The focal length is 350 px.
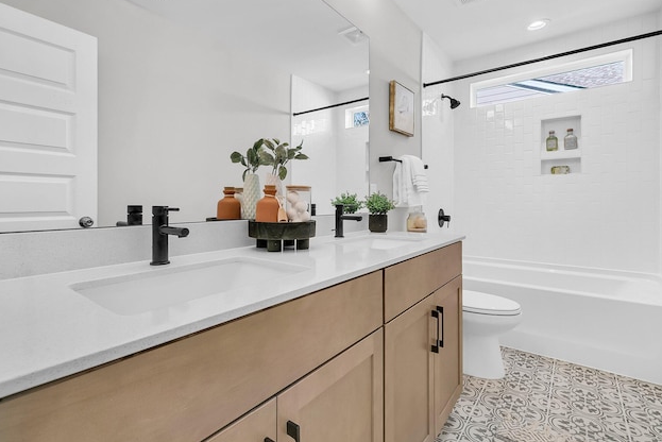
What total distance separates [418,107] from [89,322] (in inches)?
108

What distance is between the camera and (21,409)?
35cm

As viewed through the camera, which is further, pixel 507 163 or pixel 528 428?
pixel 507 163

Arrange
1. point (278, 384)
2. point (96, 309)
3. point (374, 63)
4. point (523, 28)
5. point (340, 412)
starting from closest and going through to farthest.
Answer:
point (96, 309), point (278, 384), point (340, 412), point (374, 63), point (523, 28)

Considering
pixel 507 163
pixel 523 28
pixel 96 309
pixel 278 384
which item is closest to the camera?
pixel 96 309

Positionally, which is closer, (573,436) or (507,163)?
(573,436)

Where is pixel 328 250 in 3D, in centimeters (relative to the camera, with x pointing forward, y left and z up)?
(126, 1, -11)

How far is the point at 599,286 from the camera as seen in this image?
283 cm

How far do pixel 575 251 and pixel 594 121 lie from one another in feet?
3.69

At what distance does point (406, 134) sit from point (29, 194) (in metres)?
2.22

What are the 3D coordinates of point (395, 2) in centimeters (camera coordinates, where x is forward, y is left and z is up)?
(249, -46, 157)

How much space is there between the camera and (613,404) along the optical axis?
5.97 feet

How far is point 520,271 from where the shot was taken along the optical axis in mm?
3185

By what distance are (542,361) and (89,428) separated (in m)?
2.64

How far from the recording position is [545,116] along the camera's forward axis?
3.16 meters

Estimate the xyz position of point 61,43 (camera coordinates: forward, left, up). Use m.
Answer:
(0.85, 0.67, 0.44)

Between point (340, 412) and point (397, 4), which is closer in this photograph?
point (340, 412)

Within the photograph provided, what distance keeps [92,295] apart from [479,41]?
11.5ft

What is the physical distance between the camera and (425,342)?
4.32 feet

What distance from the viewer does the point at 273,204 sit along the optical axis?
1.21 m

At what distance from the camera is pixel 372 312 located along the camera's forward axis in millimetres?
976

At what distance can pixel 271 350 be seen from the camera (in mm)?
646

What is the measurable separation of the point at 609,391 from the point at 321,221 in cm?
186
